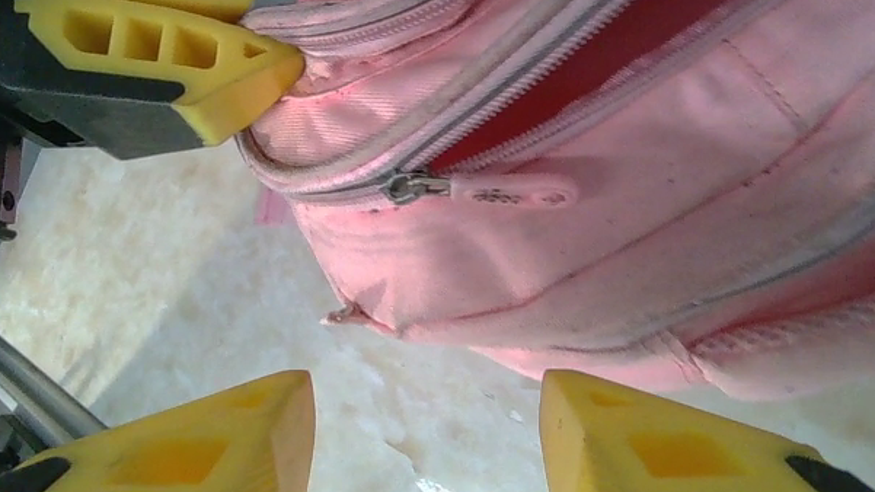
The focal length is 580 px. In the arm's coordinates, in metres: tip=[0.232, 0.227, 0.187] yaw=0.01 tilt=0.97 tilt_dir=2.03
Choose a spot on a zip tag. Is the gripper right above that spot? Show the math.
Zip tag: pixel (519, 194)
Where the gripper would land: (656, 406)
Gap right in the picture: about 0.004 m
Gap up in the picture: about 0.046 m
Picture right, in the arm's axes = (cos(yaw), sin(yaw)) = (cos(0.01), sin(0.01)) = (1.000, 0.010)
Picture up, in the arm's axes = (-sin(yaw), cos(yaw)) = (-0.010, 1.000)
Move = gap right * picture right + gap up * picture up = 0.004 * (1.000, 0.010) + 0.046 * (-0.010, 1.000) = (0.004, 0.046) m
New position = tip + move = (0.232, 0.227) + (0.004, 0.046) = (0.236, 0.273) m
Distance to move = sqrt(0.004^2 + 0.046^2) = 0.046 m
Lined up (within 0.02 m)? 0.046 >= 0.02, so no
